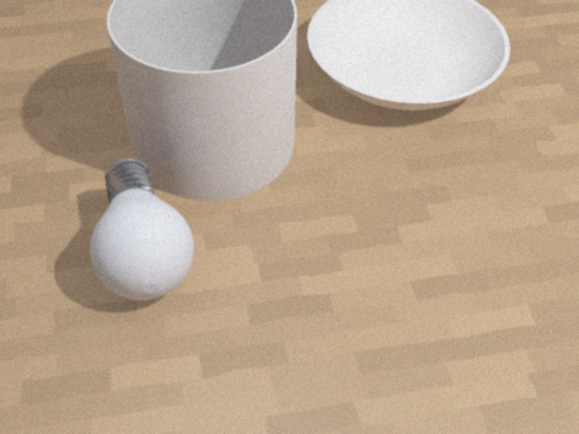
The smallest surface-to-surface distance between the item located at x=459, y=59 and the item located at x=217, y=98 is 2.7 cm.
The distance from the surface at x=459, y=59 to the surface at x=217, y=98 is 21.9 cm.
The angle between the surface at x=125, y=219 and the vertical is 78 degrees.
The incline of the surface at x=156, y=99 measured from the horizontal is 90 degrees.
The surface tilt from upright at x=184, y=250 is 20 degrees.
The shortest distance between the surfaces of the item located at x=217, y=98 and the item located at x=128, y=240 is 1.0 cm.
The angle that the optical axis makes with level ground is 49 degrees.
